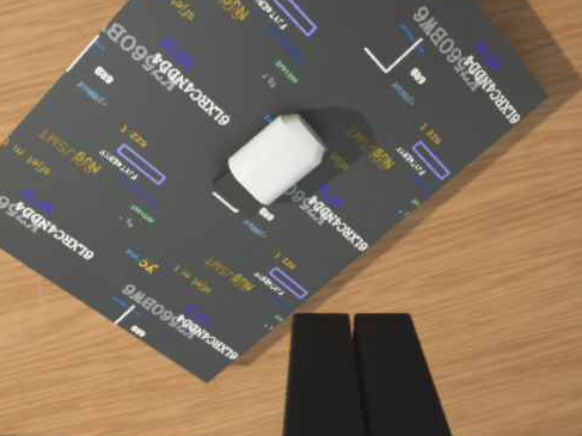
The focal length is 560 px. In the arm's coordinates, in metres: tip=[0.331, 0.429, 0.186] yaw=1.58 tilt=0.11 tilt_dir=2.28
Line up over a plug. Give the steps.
Plug: pixel (269, 164)
Where the gripper would land: (285, 98)
Gap right in the image ≈ -0.008 m
Gap up in the image ≈ -0.024 m
Image right, in the arm's axes = (cos(yaw), sin(yaw)) = (cos(1.58), sin(1.58)) = (-0.009, 1.000)
Image up, in the arm's axes = (-sin(yaw), cos(yaw)) = (-1.000, -0.009)
Move = gap right × image right + gap up × image up = -0.008 × (-0.009, 1.000) + (-0.024) × (-1.000, -0.009) = (0.024, -0.008) m
Goal = tip + move = (0.331, 0.429) + (0.024, -0.008) = (0.355, 0.421) m
Distance to move = √(0.024² + (-0.008)²) = 0.025 m
Already lined up (within 0.02 m)? 0.025 ≥ 0.02, so no
